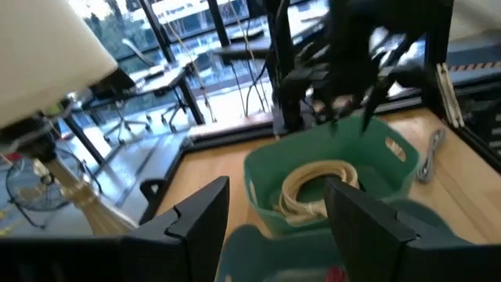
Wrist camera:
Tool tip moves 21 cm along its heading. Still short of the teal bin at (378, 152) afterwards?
yes
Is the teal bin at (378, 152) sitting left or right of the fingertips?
right
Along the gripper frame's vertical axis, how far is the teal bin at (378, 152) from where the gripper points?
12.5 cm down
